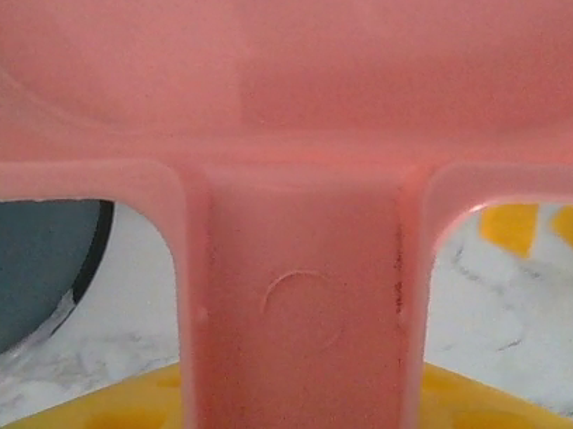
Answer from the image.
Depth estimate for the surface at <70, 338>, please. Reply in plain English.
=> Along the camera's viewing axis, the surface at <70, 338> is 12.8 in out.
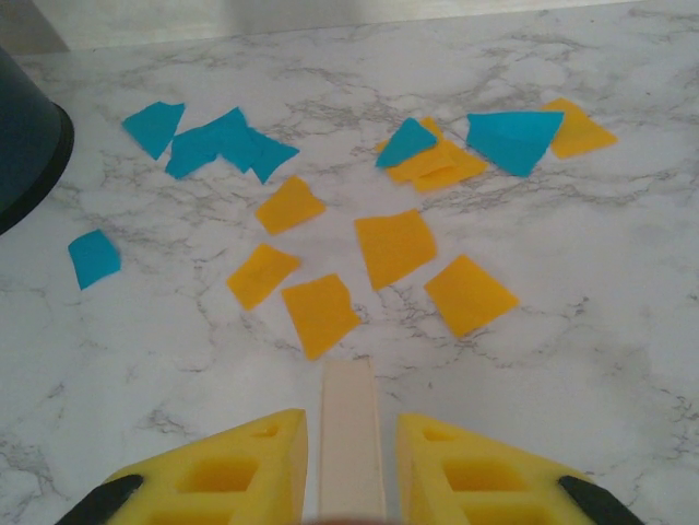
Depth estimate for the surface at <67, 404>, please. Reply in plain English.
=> Along the camera's viewing axis, the surface at <67, 404> is 12.0 in out.
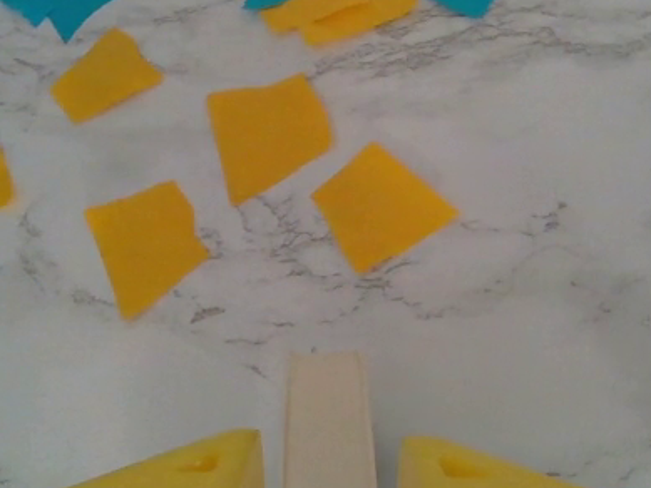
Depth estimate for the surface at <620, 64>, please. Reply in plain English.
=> Along the camera's viewing axis, the surface at <620, 64> is 12.1 in out.
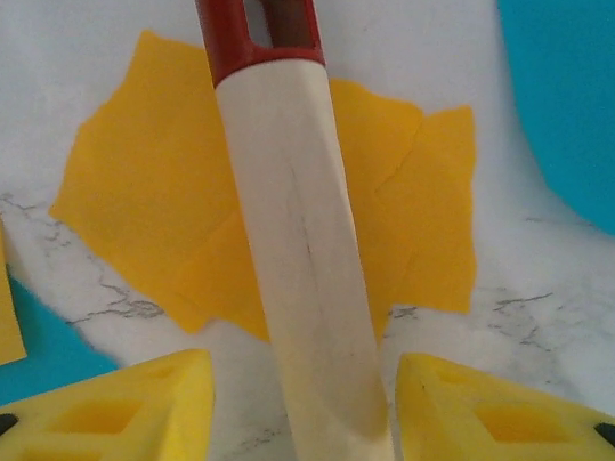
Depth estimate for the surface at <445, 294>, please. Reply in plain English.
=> Along the camera's viewing axis, the surface at <445, 294> is 4.1 in out.
